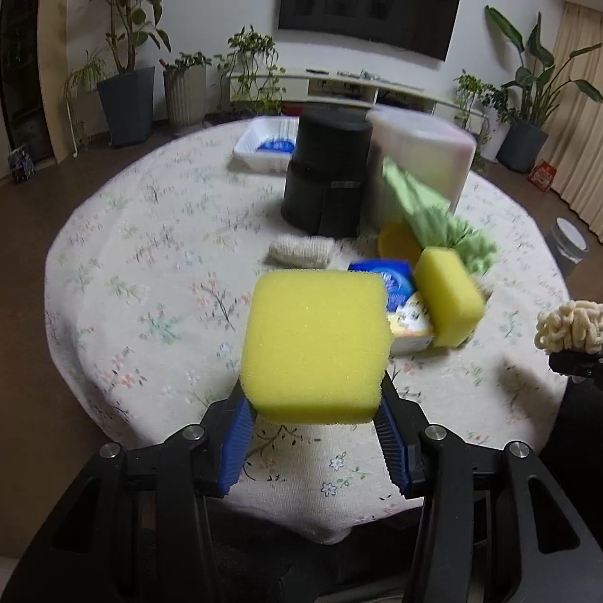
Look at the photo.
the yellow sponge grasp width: 5.8 cm.
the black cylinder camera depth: 24.5 cm.
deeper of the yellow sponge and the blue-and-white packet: The blue-and-white packet.
